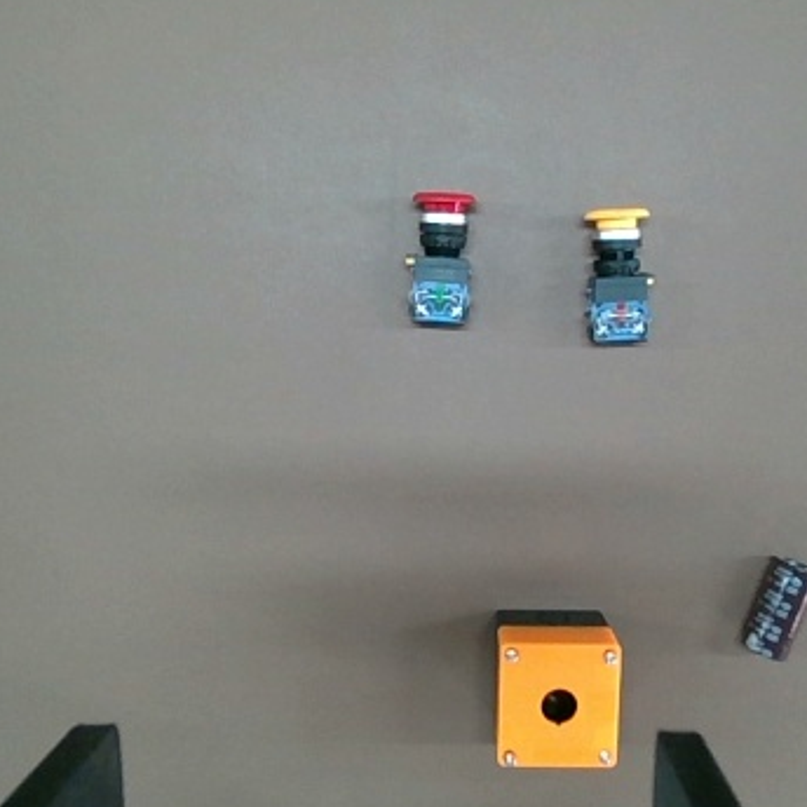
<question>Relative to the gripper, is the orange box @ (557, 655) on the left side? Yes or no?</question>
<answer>no</answer>
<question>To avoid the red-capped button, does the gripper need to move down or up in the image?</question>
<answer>down</answer>
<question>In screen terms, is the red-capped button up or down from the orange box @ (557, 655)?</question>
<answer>up</answer>
